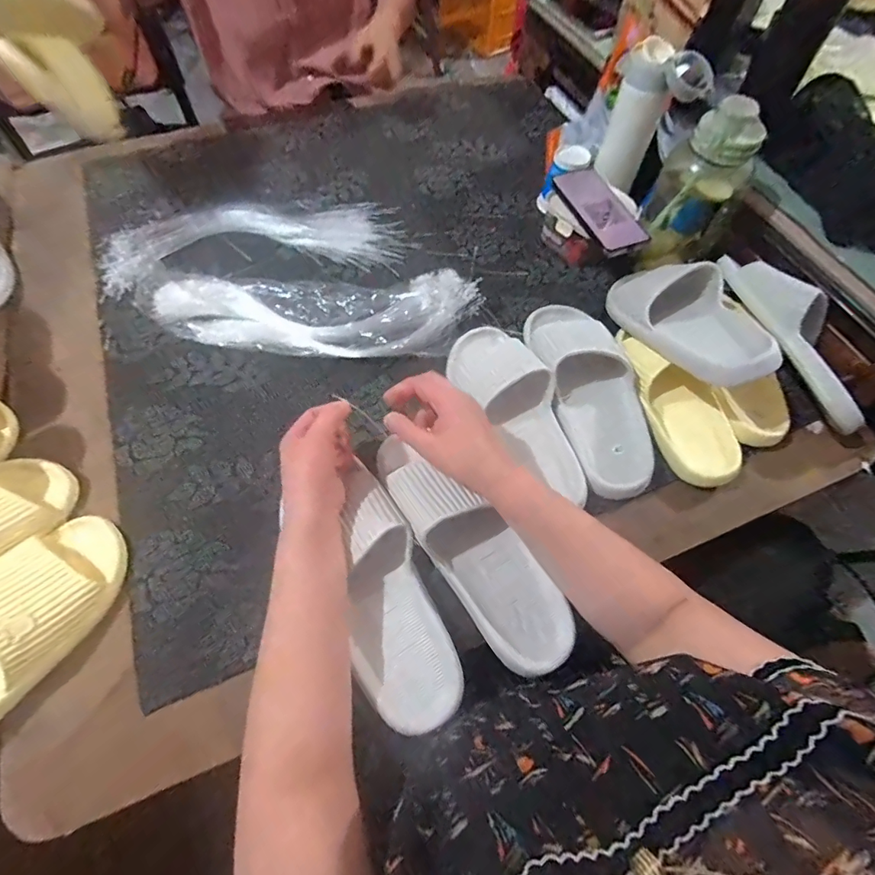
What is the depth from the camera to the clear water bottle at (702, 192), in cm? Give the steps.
Edge pixels: (737, 94), (652, 268)
Physical span across the line of sight ≈ 25.6 cm
Apparent span = √((737 − 652)² + (268 − 94)²) = 194 px
Focal length ≈ 460 px
Distance = focal length × physical span ÷ apparent span = 460 × 25.6 ÷ 194 = 60.7 cm
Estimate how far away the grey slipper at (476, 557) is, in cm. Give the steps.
Edge pixels: (390, 437), (557, 669)
Physical span across the line of sight ≈ 28.4 cm
Apparent span = √((557 − 390)² + (669 − 437)²) = 286 px
Distance = focal length × physical span ÷ apparent span = 460 × 28.4 ÷ 286 = 45.7 cm
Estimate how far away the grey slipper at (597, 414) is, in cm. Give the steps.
Edge pixels: (556, 305), (638, 495)
Physical span across the line of sight ≈ 24.6 cm
Apparent span = √((638 − 556)² + (495 − 305)²) = 207 px
Distance = focal length × physical span ÷ apparent span = 460 × 24.6 ÷ 207 = 54.7 cm
